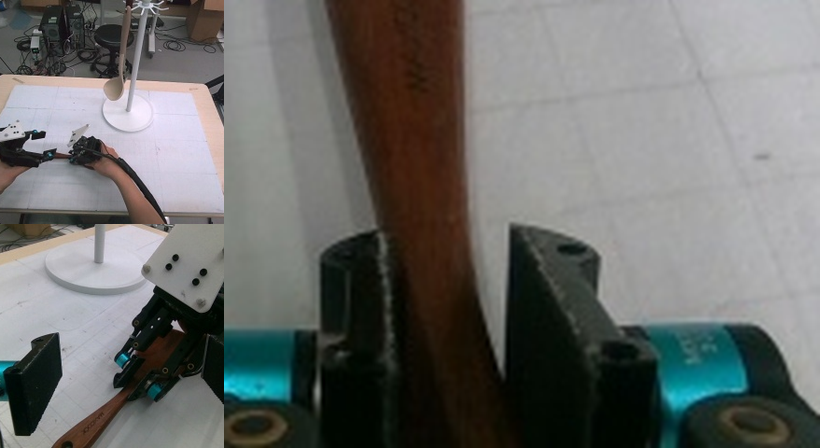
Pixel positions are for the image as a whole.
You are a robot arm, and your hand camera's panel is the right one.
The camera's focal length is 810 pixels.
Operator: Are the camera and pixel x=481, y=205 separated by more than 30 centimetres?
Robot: No.
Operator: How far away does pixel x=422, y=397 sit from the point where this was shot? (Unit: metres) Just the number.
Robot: 0.091
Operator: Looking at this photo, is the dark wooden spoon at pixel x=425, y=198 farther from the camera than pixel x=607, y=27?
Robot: No.
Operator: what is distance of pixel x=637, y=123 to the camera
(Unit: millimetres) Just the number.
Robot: 139
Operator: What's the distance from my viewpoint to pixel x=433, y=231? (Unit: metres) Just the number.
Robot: 0.100
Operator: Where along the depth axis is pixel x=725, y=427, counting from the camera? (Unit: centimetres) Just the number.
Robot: 6.7
